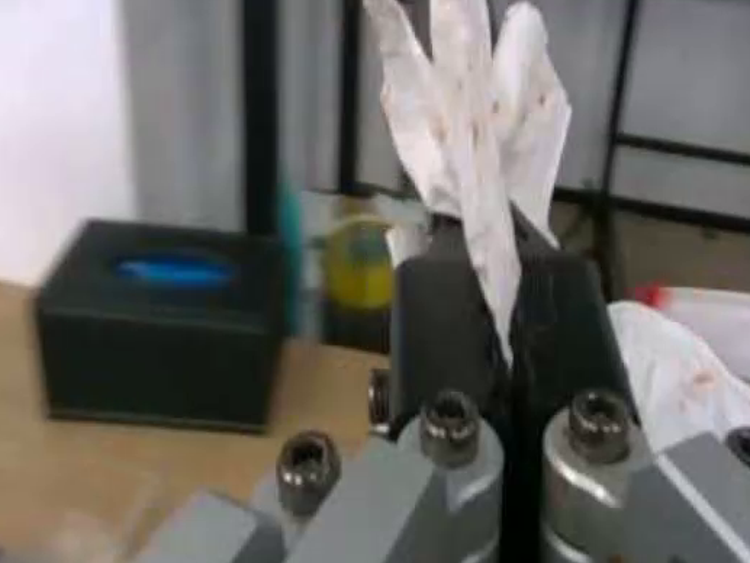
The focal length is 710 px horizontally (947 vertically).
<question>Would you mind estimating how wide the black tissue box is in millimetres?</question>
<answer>206 millimeters or so.</answer>
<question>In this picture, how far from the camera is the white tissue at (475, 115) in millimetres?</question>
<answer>Estimated at 130 millimeters.</answer>
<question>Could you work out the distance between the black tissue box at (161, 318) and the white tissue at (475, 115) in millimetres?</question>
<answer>~528 millimeters</answer>
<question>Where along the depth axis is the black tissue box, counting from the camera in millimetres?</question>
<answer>Somewhere near 600 millimeters.</answer>
